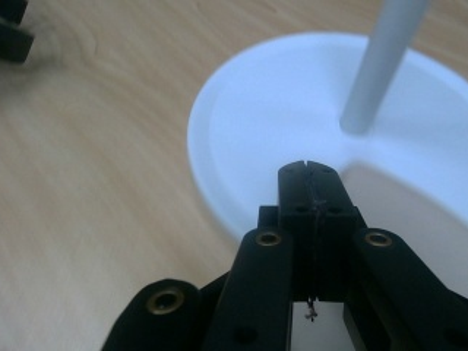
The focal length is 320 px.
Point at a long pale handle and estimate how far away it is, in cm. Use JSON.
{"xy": [401, 15], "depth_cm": 13.8}
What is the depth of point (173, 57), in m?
0.255
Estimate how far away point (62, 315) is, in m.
0.142
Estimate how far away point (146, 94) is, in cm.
22.8
